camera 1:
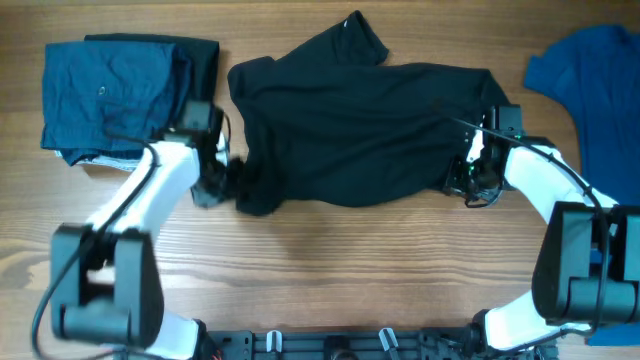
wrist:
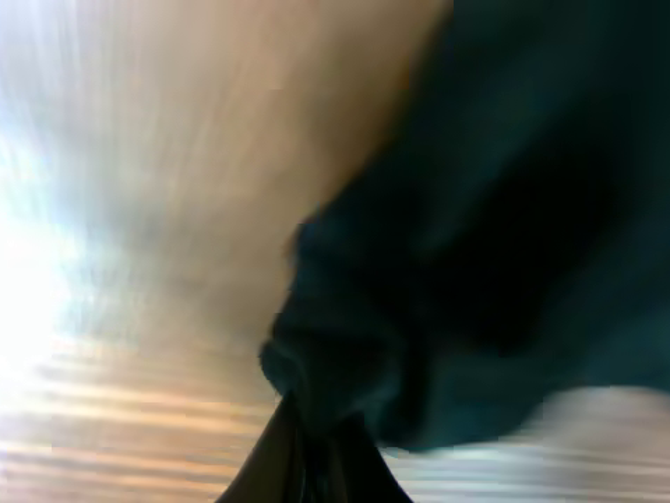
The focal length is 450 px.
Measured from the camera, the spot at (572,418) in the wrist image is 19.4 centimetres away.
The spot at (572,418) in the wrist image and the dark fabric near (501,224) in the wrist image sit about 11.1 centimetres from each other.
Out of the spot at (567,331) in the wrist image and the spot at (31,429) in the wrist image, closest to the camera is the spot at (31,429) in the wrist image.
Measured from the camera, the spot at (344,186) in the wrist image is 12.5 centimetres away.
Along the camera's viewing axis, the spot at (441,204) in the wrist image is 12.8 centimetres out.
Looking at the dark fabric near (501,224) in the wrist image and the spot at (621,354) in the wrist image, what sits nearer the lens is the dark fabric near (501,224) in the wrist image.
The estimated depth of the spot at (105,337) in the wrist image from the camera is 13.0 centimetres.
